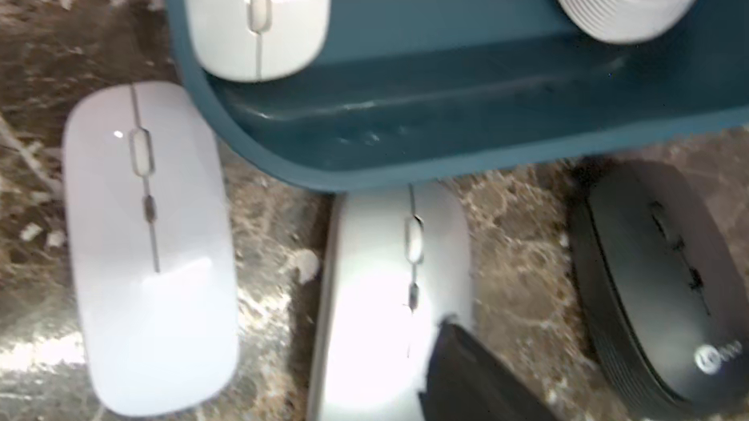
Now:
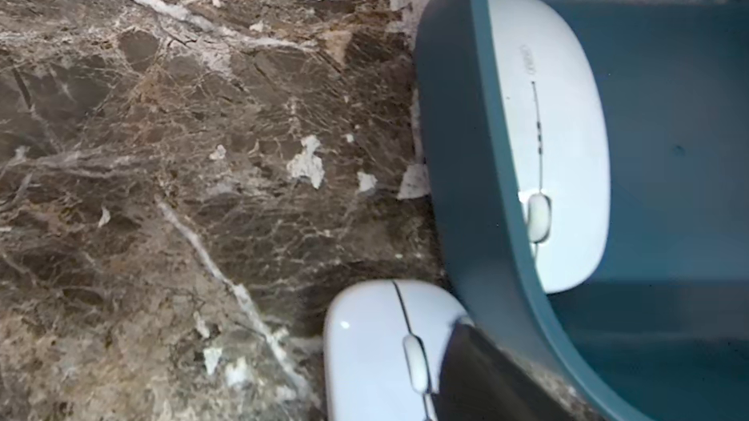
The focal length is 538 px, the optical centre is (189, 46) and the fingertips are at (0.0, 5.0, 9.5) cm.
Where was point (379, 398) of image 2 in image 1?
[105, 186]
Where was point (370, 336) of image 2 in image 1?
[100, 135]
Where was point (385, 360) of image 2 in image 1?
[111, 154]
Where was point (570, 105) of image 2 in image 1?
out of view
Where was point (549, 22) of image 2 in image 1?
out of view
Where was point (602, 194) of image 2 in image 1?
out of view
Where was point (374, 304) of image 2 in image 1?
[108, 107]
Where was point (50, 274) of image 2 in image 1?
out of view
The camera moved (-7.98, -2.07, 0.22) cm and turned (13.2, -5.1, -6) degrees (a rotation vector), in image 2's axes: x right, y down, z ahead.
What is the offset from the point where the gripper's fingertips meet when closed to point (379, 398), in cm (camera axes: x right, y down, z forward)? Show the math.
In image 1: (105, 186)
Lens distortion: small
With the camera's turn undone = (105, 186) rotated by (-13.2, 5.1, 6) degrees = (126, 318)
Parallax in x = 126 − 379 = -253 px
Pixels from centre = 126 − 189 = -63 px
Depth = (focal length × move right − pixels from centre × move ahead) ÷ parallax = (538 × (-7.98) − (-63) × 0.22) ÷ (-253) = (-4293.24 − (-13.86)) ÷ (-253) = -4279.38 ÷ (-253) = 16.9 cm
Right of the camera ≈ 6.0 cm
Down from the camera ≈ 10.4 cm
From the fingertips = (right, down, depth) − fingertips = (6.0, 10.4, 16.9) − (0.0, 5.0, 9.5) = (6.0, 5.4, 7.4) cm
Between the fingers? no
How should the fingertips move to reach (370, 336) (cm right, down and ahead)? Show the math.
In image 1: (100, 135)
Lens distortion: small
With the camera's turn undone = (100, 135) rotated by (-13.2, 5.1, 6) degrees = (129, 260)
Parallax in x = 129 − 370 = -241 px
Pixels from centre = 129 − 189 = -60 px
Depth = (focal length × move right − pixels from centre × move ahead) ÷ parallax = (538 × (-7.98) − (-60) × 0.22) ÷ (-241) = (-4293.24 − (-13.2)) ÷ (-241) = -4280.04 ÷ (-241) = 17.8 cm
Right of the camera ≈ 6.0 cm
Down from the camera ≈ 9.0 cm
From the fingertips = (right, down, depth) − fingertips = (6.0, 9.0, 17.8) − (0.0, 5.0, 9.5) = (6.0, 4.0, 8.3) cm
Between the fingers? no
